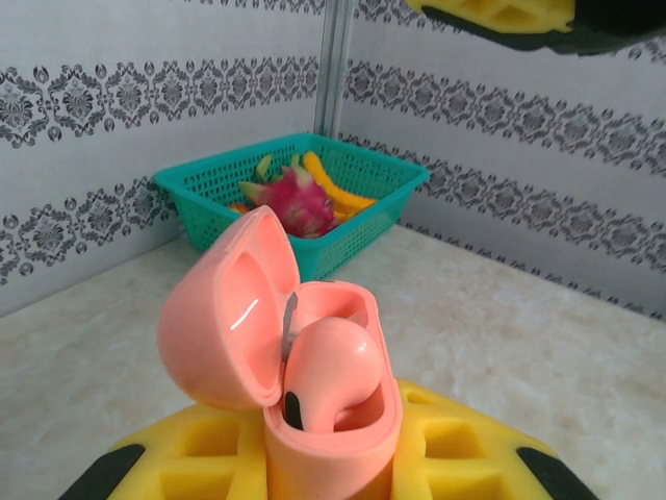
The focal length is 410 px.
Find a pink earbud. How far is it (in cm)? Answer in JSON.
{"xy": [334, 370], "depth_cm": 5.9}
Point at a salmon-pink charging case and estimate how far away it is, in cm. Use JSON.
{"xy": [223, 317], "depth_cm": 5.5}
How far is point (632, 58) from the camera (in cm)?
52.8
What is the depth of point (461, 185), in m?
0.714
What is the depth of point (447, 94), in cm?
66.9
